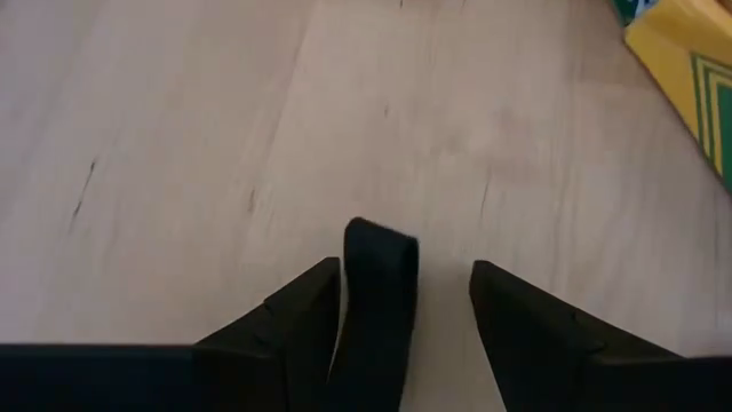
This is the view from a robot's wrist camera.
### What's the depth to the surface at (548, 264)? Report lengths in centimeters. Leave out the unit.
11.0

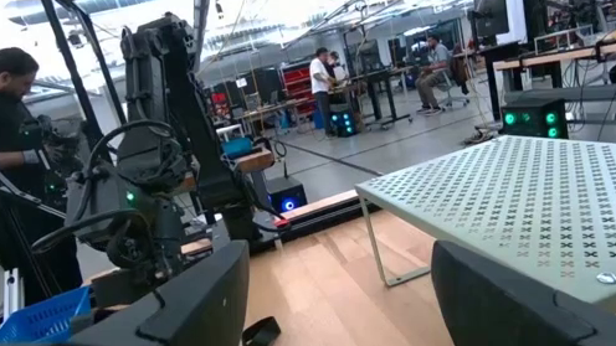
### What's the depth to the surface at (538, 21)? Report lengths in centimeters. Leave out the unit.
335.4

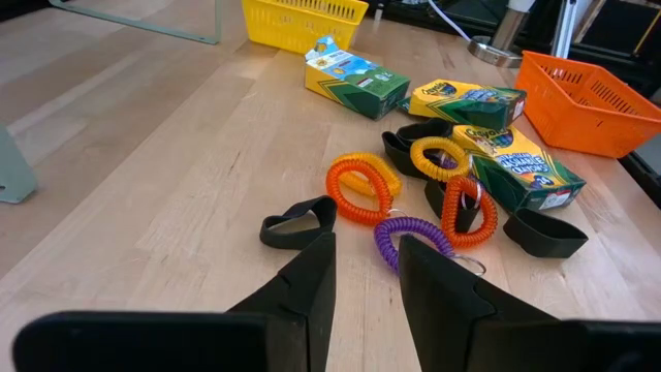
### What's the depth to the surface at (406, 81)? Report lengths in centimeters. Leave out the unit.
43.2

